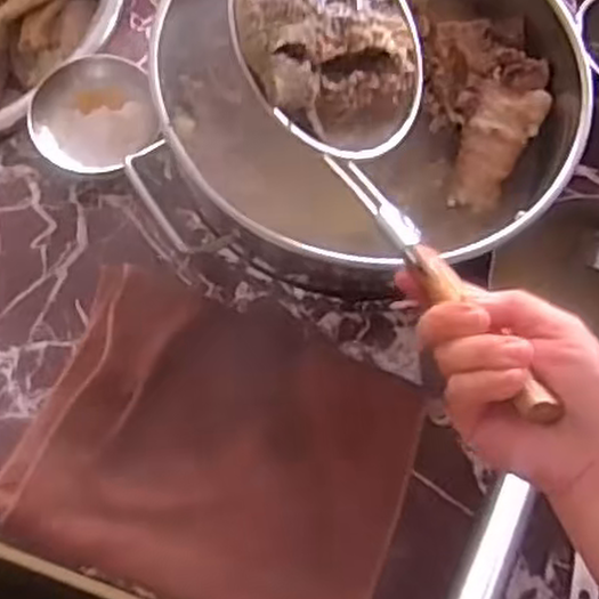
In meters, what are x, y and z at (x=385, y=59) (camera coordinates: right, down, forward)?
(0.070, -0.196, 0.668)

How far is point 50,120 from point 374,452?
1.309ft

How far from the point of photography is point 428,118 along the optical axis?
75.8 centimetres

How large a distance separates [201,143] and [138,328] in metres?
0.181

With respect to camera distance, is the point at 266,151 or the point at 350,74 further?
the point at 266,151

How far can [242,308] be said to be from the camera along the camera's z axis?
70.9 centimetres

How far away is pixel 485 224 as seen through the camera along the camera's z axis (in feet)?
2.410

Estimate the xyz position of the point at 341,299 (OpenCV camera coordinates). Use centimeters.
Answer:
(3.5, -0.2, 72.2)

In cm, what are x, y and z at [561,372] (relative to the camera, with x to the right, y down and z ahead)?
(13.5, 3.5, 45.4)

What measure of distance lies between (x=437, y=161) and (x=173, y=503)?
36.7 centimetres

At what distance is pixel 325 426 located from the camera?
67.6 cm

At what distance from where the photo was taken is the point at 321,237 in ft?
2.518

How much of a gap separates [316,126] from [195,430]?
25.5 centimetres

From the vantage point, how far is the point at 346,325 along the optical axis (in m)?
0.717

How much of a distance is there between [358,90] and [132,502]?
1.189 ft

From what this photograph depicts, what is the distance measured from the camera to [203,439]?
0.669 meters

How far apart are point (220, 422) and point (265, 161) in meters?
0.237

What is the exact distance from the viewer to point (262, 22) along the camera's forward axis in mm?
568

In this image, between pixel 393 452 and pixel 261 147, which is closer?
pixel 393 452

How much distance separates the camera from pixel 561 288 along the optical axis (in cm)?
70.3
